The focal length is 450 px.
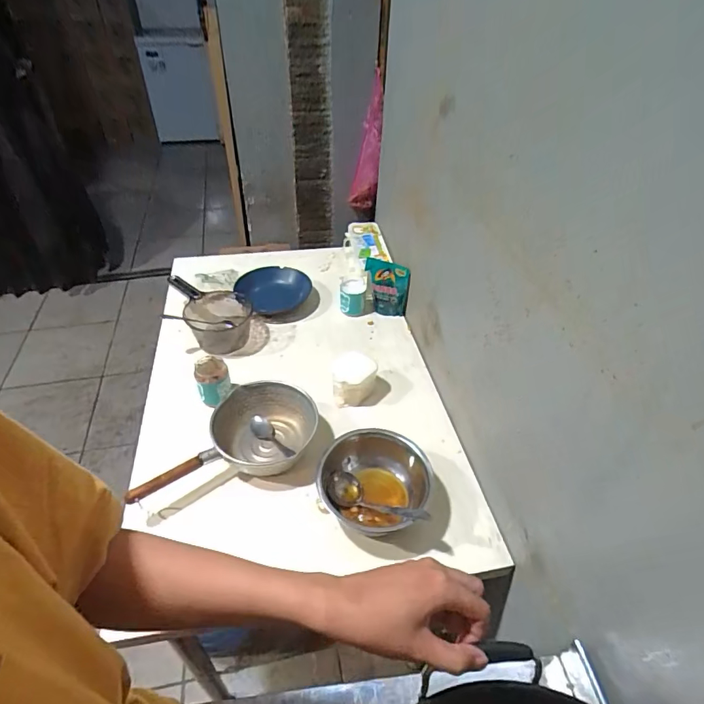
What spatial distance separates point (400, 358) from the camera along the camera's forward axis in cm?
104.8

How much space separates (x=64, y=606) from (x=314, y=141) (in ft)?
6.47

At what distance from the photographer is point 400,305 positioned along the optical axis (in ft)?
3.71

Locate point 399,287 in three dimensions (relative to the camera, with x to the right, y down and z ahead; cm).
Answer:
(11.7, -15.9, 110.6)

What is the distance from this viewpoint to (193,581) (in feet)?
1.16

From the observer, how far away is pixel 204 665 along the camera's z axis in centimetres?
85.6

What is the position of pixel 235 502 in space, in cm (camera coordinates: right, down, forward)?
(-20.1, 25.9, 77.3)

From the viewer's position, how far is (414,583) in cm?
35.3

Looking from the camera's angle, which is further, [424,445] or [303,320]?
[303,320]

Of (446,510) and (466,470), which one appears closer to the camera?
(446,510)

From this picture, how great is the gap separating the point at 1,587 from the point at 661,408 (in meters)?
0.53

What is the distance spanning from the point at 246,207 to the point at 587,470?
6.780ft

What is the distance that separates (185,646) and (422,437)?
57.0 centimetres

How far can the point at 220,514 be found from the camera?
0.76 metres

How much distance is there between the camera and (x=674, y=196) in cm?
39.0

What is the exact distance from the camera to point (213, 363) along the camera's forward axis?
0.90 metres

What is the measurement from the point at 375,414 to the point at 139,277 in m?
2.06

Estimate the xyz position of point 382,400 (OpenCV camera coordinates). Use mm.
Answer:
(63, 100, 937)

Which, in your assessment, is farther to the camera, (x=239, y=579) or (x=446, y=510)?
(x=446, y=510)

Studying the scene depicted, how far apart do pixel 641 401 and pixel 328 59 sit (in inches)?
68.73

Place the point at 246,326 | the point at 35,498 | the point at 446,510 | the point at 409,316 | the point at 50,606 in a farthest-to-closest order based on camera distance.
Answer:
the point at 409,316 → the point at 246,326 → the point at 446,510 → the point at 35,498 → the point at 50,606

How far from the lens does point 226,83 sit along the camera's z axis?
212.6cm

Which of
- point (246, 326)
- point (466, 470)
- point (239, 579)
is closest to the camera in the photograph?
point (239, 579)
